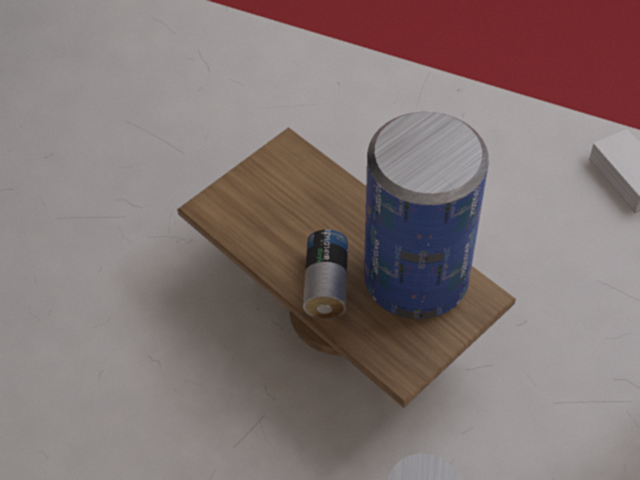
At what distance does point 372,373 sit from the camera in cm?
65.3

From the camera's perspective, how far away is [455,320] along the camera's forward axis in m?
0.674

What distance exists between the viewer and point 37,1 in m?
0.959

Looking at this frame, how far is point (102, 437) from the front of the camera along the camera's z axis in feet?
2.330

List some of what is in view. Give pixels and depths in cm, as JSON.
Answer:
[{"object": "battery", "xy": [326, 274], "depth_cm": 66.4}]

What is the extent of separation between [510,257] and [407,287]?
0.170 m

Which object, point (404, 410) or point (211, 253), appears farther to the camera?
point (211, 253)

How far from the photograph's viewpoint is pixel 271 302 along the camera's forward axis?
2.525 ft

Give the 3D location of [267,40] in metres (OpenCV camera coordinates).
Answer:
(-0.044, -0.168, 0.925)

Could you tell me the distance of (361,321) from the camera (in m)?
0.674

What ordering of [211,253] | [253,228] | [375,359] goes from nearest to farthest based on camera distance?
1. [375,359]
2. [253,228]
3. [211,253]

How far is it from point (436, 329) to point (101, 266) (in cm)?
26.0

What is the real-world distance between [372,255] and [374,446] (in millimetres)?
136

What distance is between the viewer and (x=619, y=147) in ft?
2.699

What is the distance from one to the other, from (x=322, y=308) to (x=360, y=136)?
0.766 ft

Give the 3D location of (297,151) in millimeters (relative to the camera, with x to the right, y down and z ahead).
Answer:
(-15, -61, 756)

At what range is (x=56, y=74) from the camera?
2.971 ft

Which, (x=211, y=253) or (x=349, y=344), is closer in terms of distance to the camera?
(x=349, y=344)
